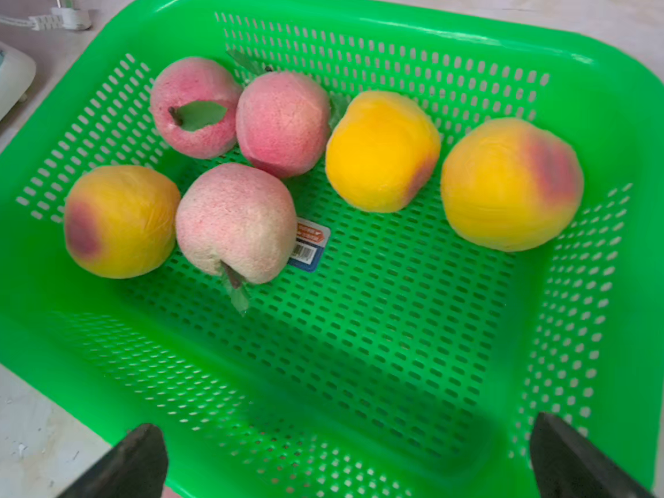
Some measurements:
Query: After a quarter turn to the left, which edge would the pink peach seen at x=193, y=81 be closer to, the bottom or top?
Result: bottom
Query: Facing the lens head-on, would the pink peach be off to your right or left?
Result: right
